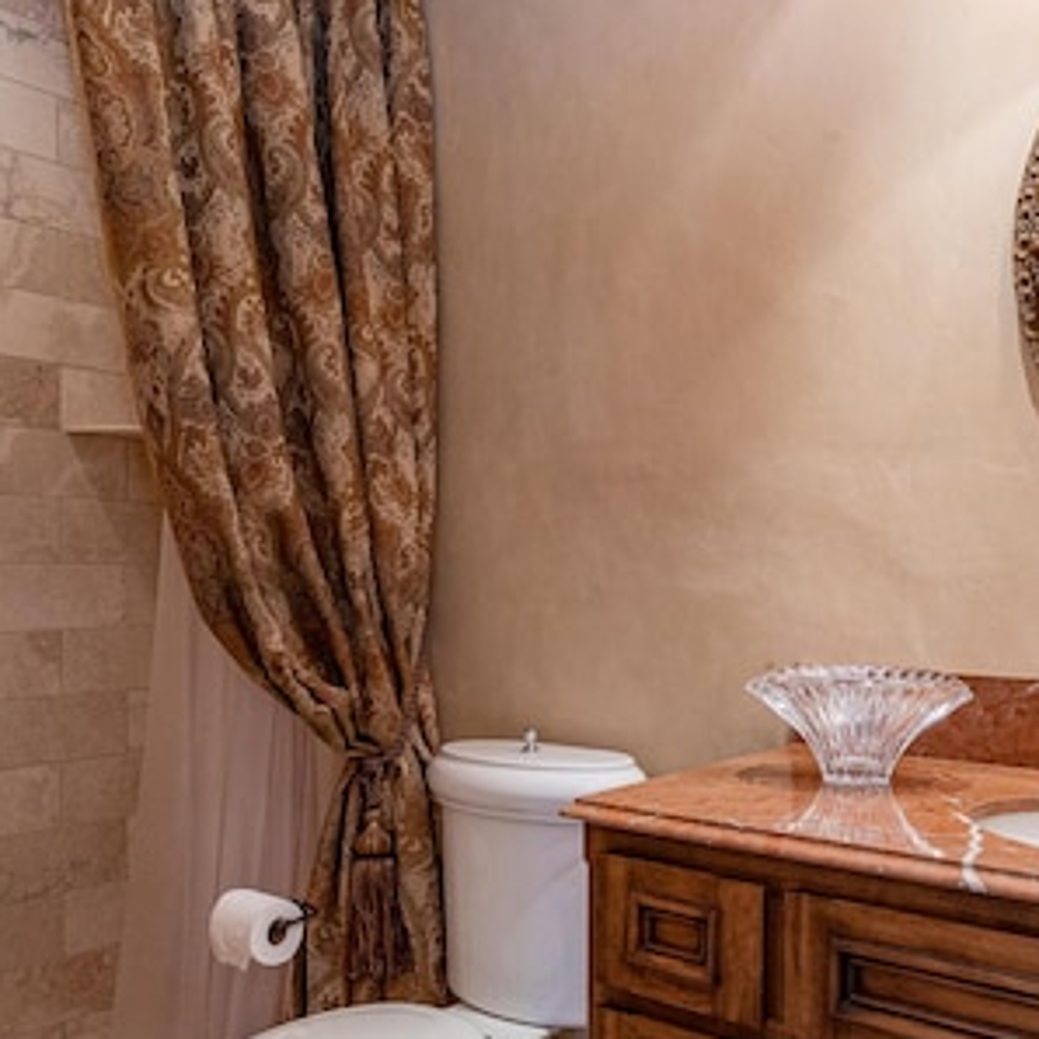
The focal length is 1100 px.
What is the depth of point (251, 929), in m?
1.76
